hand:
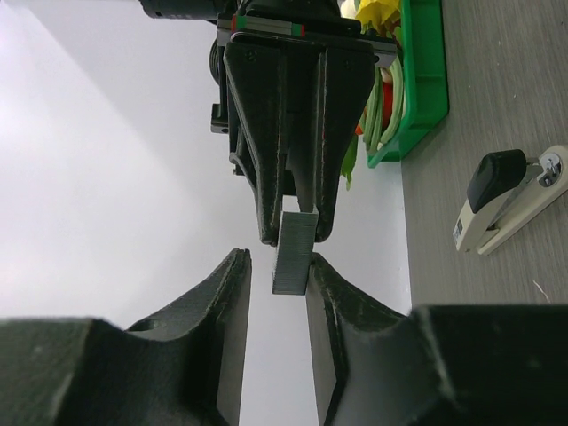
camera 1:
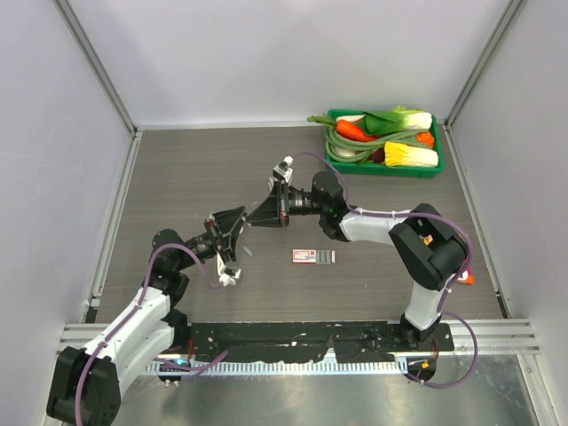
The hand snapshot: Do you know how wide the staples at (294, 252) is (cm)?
1.2 cm
